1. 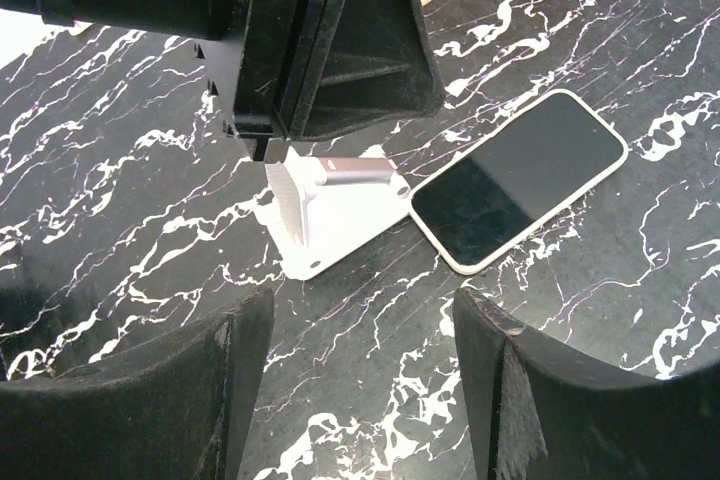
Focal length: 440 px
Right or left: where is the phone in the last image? Right.
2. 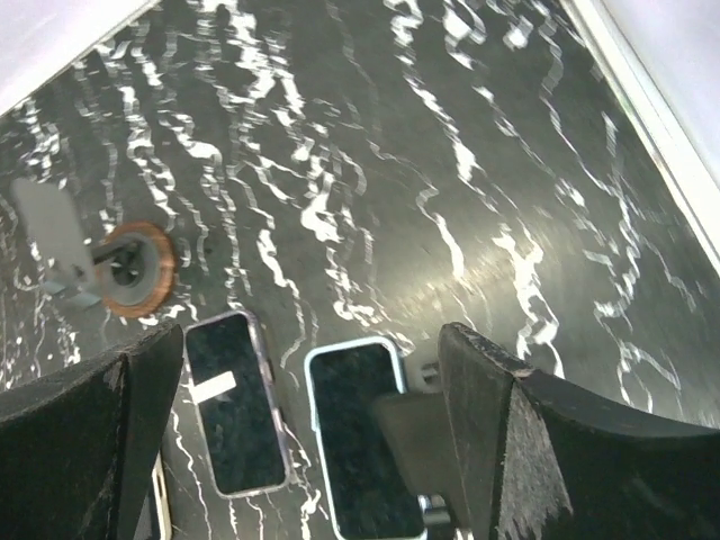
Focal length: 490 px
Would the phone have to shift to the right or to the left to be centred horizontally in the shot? Right.
